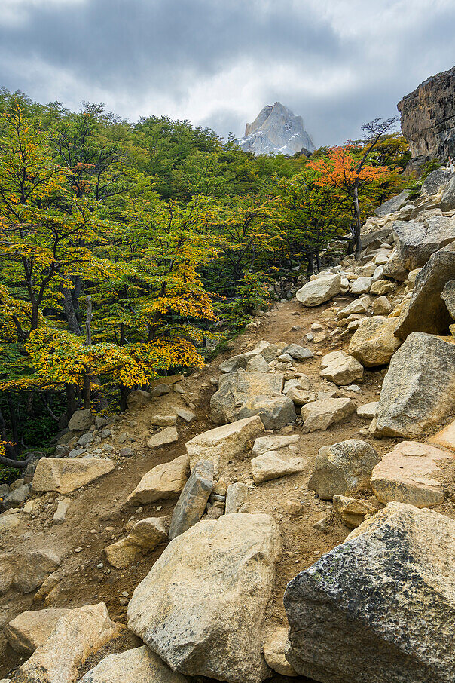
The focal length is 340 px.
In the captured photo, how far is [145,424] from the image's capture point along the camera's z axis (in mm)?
9185

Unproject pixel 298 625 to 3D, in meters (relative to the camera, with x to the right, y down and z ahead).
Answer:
(0.55, 2.20, 2.48)

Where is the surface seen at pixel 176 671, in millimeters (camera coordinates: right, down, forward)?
(-448, 2902, 2777)

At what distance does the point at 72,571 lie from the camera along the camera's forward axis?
5.53 metres

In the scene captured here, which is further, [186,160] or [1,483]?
[186,160]

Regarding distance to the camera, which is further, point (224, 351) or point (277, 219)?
point (277, 219)

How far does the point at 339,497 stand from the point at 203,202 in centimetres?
983

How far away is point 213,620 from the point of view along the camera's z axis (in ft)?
9.41

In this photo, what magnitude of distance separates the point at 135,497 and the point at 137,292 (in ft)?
25.0

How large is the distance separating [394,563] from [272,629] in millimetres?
1524

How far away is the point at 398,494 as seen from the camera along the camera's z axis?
341 centimetres

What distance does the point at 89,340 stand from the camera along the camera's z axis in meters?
9.17

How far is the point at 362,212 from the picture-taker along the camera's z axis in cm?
1812

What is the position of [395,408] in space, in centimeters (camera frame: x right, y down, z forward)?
(237, 95, 477)

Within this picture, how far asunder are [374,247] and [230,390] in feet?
37.2

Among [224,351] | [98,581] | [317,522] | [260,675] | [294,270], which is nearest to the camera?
[260,675]

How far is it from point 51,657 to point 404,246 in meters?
9.87

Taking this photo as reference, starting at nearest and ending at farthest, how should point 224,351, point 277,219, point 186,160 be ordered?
point 224,351
point 277,219
point 186,160

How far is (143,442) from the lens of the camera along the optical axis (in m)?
8.61

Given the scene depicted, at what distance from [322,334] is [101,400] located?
24.3 ft

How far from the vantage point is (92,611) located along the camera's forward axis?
4.06 m

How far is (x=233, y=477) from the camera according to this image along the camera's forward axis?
18.3 ft

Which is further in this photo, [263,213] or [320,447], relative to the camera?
[263,213]
